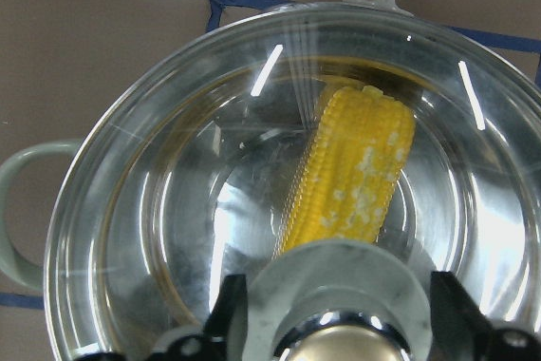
the corn lateral offset from the jaws ... 1.5 centimetres to the right
the lid distance (gripper tips) ... 13.6 centimetres
lens-to-corn distance ... 22.7 centimetres
Up/down (gripper camera) from the gripper axis to the corn ... up
